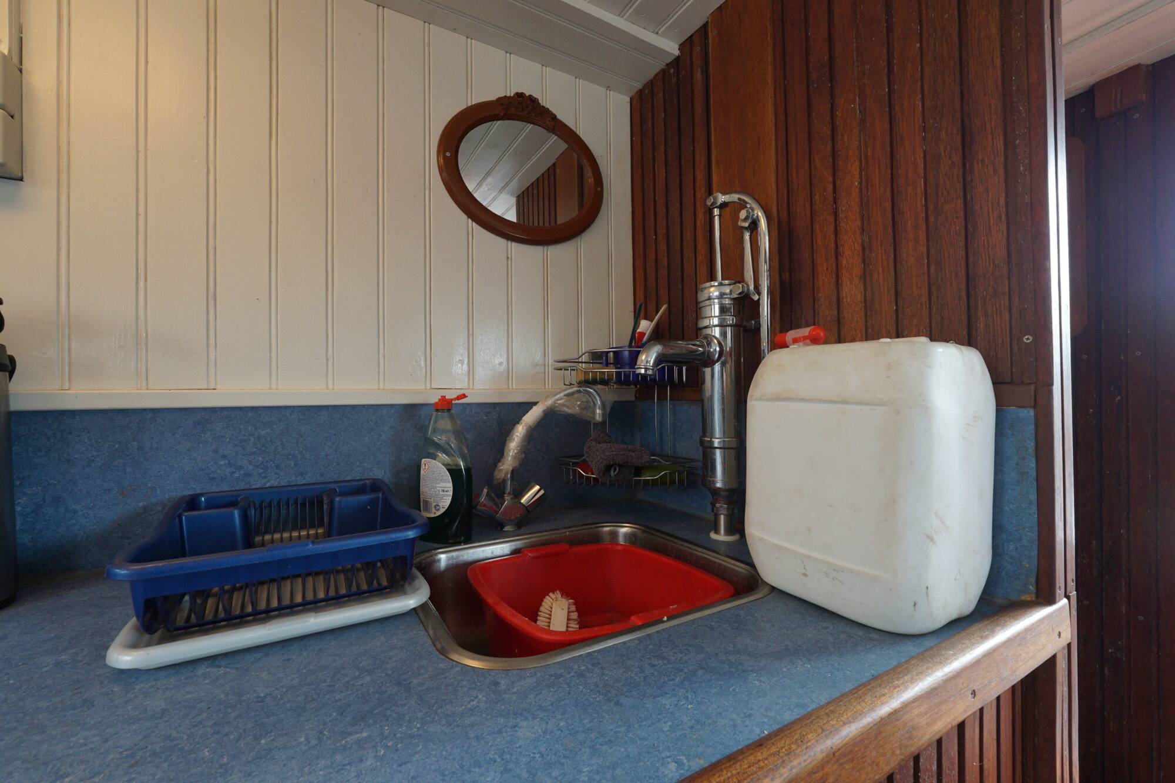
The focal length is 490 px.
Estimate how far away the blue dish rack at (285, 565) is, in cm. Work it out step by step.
Edge pixels: (107, 576), (421, 514)
Physical span ≈ 43.5 cm
Span in pixels = sqrt((421 - 107)^2 + (576 - 514)^2) = 320 px
Depth = focal length * physical span / span in pixels = 490 * 43.5 / 320 = 66.6 cm
